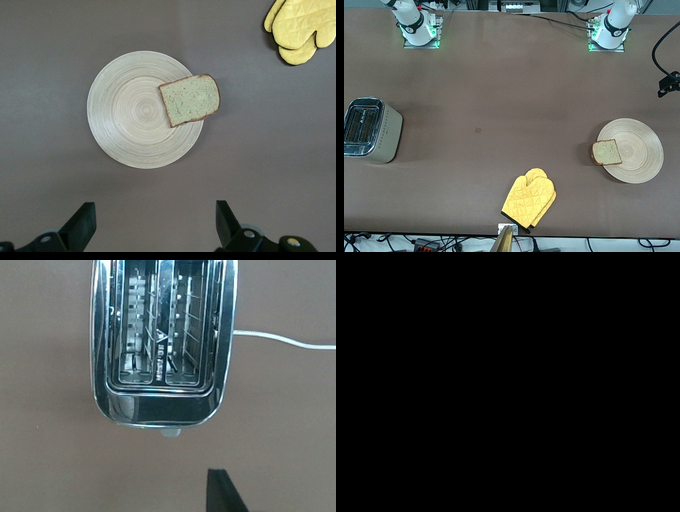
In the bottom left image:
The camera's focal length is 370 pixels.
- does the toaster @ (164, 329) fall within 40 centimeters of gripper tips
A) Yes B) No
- A
